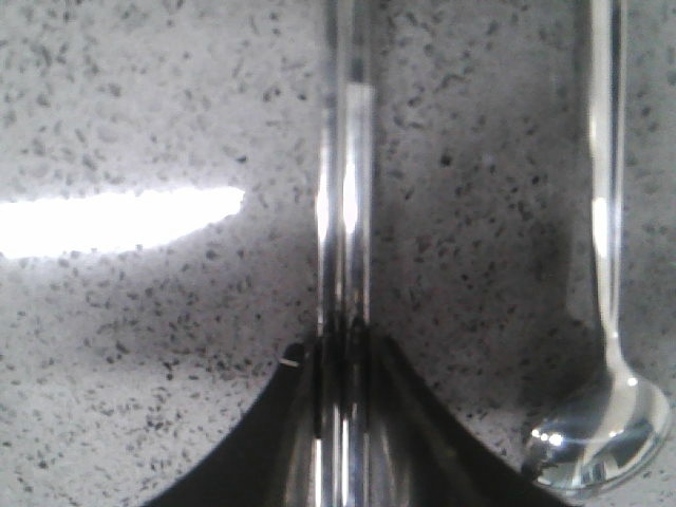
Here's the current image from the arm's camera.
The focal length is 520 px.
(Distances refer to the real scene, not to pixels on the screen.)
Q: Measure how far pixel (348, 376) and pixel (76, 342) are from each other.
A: approximately 2.5 in
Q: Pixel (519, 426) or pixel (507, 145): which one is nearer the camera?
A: pixel (507, 145)
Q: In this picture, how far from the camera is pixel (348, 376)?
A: approximately 4.7 in
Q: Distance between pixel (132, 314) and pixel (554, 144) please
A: approximately 3.9 in
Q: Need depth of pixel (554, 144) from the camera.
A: approximately 4.4 in
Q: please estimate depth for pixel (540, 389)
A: approximately 5.1 in
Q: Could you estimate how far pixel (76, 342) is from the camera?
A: approximately 4.7 in
